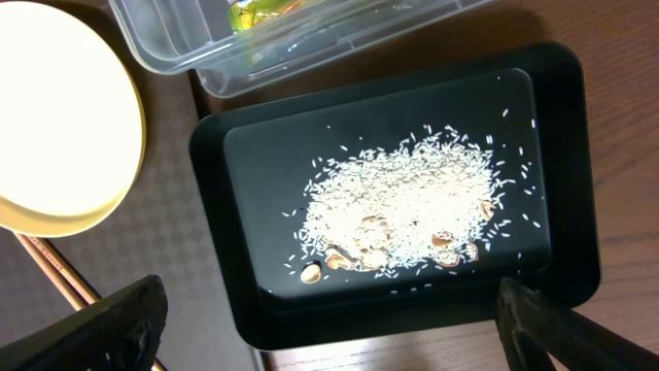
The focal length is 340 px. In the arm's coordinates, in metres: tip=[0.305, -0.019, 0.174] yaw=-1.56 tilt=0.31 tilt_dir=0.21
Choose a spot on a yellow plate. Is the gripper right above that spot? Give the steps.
Yellow plate: pixel (72, 113)
Going straight down, the gripper lands at: (341, 200)
Gap right in the image ≈ -0.227 m
Gap up in the image ≈ 0.069 m
Image right, in the arm's axes = (cos(yaw), sin(yaw)) = (cos(-1.56), sin(-1.56)) = (0.011, -1.000)
Image up, in the arm's axes = (-sin(yaw), cos(yaw)) = (1.000, 0.011)
Move = gap right · image right + gap up · image up = -0.227 · (0.011, -1.000) + 0.069 · (1.000, 0.011) = (0.067, 0.228) m
Goal = tip + move = (0.305, -0.019) + (0.067, 0.228) = (0.372, 0.209) m
Length of the move = √(0.067² + 0.228²) = 0.238 m
Lined up (within 0.02 m)? 0.238 ≥ 0.02, so no
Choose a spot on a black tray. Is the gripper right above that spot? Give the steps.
Black tray: pixel (291, 313)
Going straight down, the gripper lands at: (341, 200)
Gap right in the image ≈ -0.042 m
Gap up in the image ≈ -0.104 m
Image right, in the arm's axes = (cos(yaw), sin(yaw)) = (cos(-1.56), sin(-1.56)) = (0.011, -1.000)
Image up, in the arm's axes = (-sin(yaw), cos(yaw)) = (1.000, 0.011)
Move = gap right · image right + gap up · image up = -0.042 · (0.011, -1.000) + (-0.104) · (1.000, 0.011) = (-0.104, 0.041) m
Goal = tip + move = (0.305, -0.019) + (-0.104, 0.041) = (0.201, 0.022) m
Length of the move = √((-0.104)² + 0.041²) = 0.112 m
Lined up (within 0.02 m)? 0.112 ≥ 0.02, so no
